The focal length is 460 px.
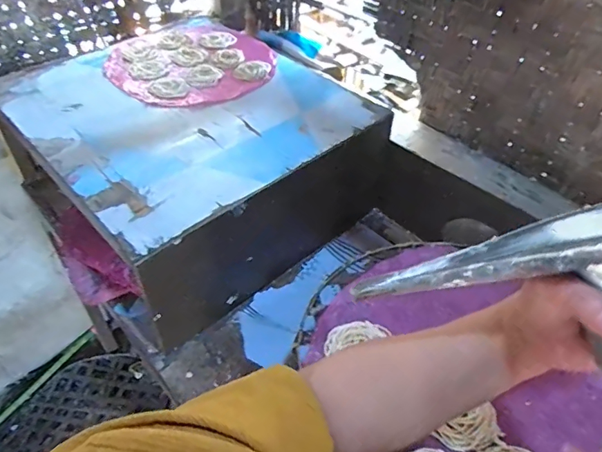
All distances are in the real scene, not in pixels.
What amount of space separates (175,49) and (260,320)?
0.61 meters

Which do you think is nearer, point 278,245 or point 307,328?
point 307,328

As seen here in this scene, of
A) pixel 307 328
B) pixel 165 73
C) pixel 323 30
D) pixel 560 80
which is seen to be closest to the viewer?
pixel 307 328

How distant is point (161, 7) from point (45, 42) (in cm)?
32.0

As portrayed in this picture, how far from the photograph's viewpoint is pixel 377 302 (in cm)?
58.3

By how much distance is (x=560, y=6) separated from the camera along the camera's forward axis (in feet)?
2.41

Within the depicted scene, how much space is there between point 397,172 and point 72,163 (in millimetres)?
603

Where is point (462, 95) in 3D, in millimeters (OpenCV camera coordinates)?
(331, -269, 954)

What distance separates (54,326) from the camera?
4.757ft

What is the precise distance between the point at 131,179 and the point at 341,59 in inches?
30.73

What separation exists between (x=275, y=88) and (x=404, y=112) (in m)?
0.39

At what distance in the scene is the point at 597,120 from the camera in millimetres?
789

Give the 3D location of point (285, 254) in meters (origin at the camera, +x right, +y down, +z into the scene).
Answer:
(-0.030, 0.052, 0.842)

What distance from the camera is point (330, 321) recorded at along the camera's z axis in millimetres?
557

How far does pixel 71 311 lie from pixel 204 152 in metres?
1.01

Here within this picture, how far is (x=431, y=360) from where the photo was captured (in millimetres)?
346

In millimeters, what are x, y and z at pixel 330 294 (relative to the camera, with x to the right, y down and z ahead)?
(36, 86, 587)

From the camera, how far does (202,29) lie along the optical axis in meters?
1.04

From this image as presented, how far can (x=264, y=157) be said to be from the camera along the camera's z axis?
735 mm

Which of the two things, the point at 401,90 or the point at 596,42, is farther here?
the point at 401,90

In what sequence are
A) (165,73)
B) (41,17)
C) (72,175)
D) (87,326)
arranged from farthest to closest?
(87,326)
(41,17)
(165,73)
(72,175)

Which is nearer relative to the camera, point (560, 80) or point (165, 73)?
point (560, 80)

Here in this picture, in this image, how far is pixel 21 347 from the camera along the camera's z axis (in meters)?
1.40
